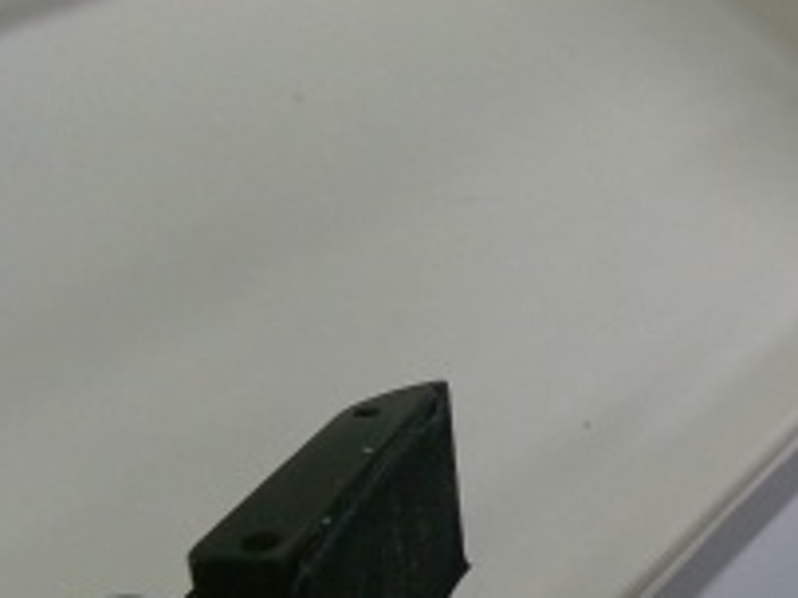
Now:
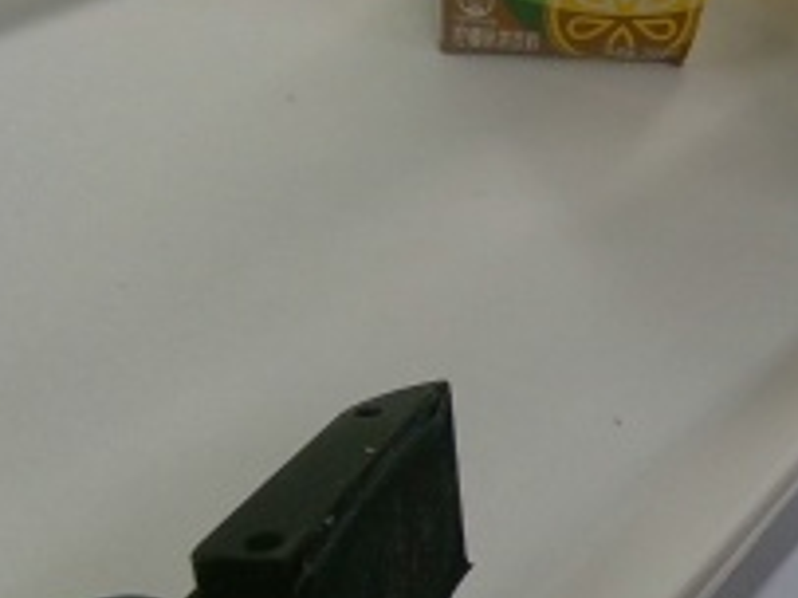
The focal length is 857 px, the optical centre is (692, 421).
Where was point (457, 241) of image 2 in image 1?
[448, 239]
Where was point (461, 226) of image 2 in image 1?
[453, 224]
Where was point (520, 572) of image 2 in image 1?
[488, 555]
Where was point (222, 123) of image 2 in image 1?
[229, 109]
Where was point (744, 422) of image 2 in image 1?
[705, 428]
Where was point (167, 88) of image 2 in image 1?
[178, 71]
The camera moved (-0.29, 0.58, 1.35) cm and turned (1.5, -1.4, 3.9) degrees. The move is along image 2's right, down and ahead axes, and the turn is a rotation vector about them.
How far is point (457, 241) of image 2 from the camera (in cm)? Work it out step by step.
In image 1: (448, 239)
Lens distortion: small
Corrected for the turn = (448, 239) rotated by (-1.5, 1.4, -3.9) degrees = (461, 280)
Disparity in y = 280 − 241 = 39 px
Pixels from centre = 280 − 421 = -141 px
Depth = (focal length × move down − pixels from centre × move ahead) ÷ disparity = (857 × 0.58 − (-141) × 1.35) ÷ 39 = (497.06 − (-190.35)) ÷ 39 = 687.41 ÷ 39 = 17.6 cm
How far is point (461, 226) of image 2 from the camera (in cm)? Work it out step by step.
In image 1: (453, 224)
Lens distortion: small
Corrected for the turn = (453, 224) rotated by (-1.5, 1.4, -3.9) degrees = (465, 264)
Disparity in y = 264 − 226 = 38 px
Pixels from centre = 264 − 421 = -157 px
Depth = (focal length × move down − pixels from centre × move ahead) ÷ disparity = (857 × 0.58 − (-157) × 1.35) ÷ 38 = (497.06 − (-211.95)) ÷ 38 = 709.01 ÷ 38 = 18.7 cm
